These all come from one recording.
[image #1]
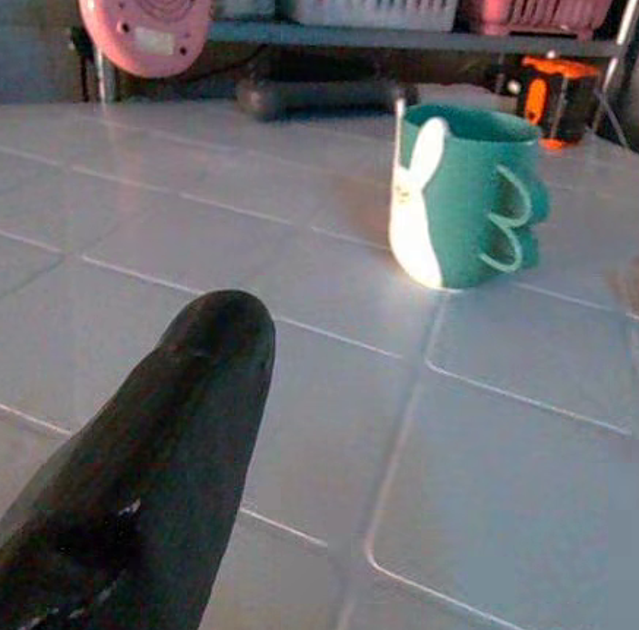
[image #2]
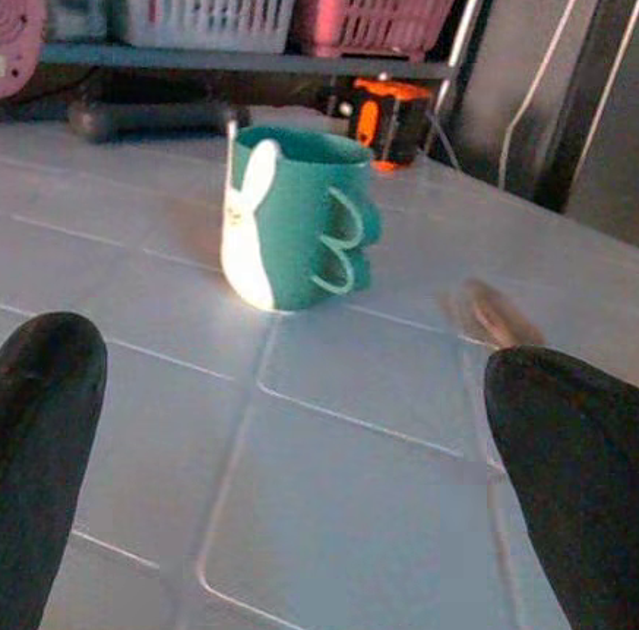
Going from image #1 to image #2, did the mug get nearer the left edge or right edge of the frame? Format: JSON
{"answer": "left edge"}
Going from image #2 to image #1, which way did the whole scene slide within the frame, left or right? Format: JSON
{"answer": "right"}
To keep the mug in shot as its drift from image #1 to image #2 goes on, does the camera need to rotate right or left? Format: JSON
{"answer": "left"}
